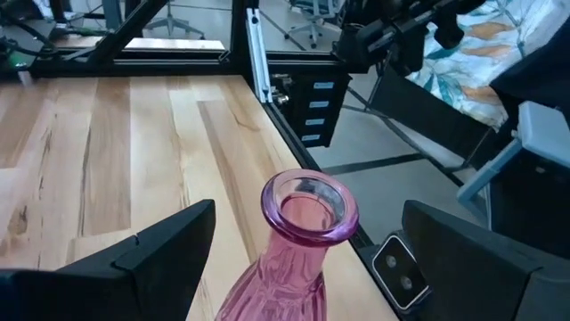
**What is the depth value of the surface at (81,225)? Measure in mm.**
242 mm

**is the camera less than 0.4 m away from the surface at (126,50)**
nope

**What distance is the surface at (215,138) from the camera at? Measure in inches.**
14.5 in

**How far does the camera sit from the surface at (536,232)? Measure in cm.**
75.8 cm

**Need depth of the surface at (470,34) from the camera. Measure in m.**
1.815 m

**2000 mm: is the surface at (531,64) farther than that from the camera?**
nope

